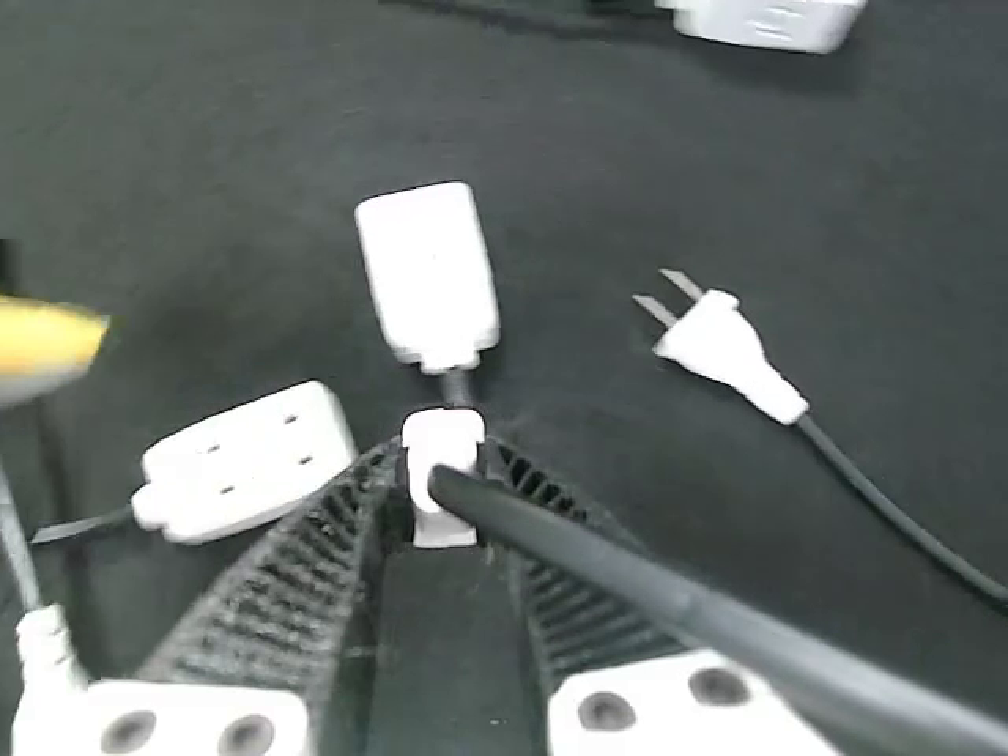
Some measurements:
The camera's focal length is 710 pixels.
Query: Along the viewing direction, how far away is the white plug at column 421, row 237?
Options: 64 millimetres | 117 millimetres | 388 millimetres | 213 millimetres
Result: 213 millimetres
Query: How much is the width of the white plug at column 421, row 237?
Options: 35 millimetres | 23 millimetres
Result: 35 millimetres
